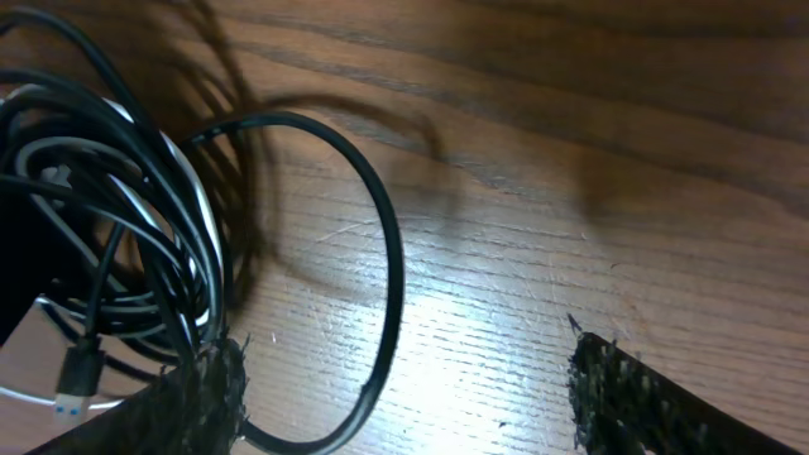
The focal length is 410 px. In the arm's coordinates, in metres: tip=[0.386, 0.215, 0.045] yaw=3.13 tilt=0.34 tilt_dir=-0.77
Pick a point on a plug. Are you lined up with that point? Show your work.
Plug: pixel (82, 365)
Going straight down, the gripper lands at: (439, 294)
Offset right in the image ≈ -0.141 m
Offset up in the image ≈ -0.036 m
Image right, in the arm's axes = (cos(yaw), sin(yaw)) = (cos(3.13), sin(3.13)) = (-1.000, 0.012)
Image up, in the arm's axes = (-sin(yaw), cos(yaw)) = (-0.012, -1.000)
Move = offset right * image right + offset up * image up = -0.141 * (-1.000, 0.012) + (-0.036) * (-0.012, -1.000) = (0.141, 0.034) m
Goal = tip + move = (0.386, 0.215) + (0.141, 0.034) = (0.527, 0.249) m
Distance to move = sqrt(0.141^2 + 0.034^2) = 0.145 m
Lined up (within 0.02 m)? 0.145 >= 0.02, so no
